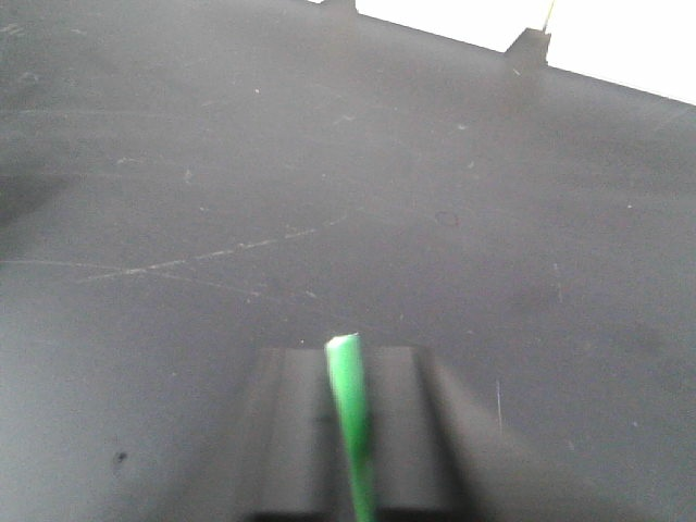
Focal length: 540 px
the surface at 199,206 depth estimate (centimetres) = 28.3
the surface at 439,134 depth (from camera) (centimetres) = 33.1
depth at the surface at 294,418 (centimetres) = 8.4
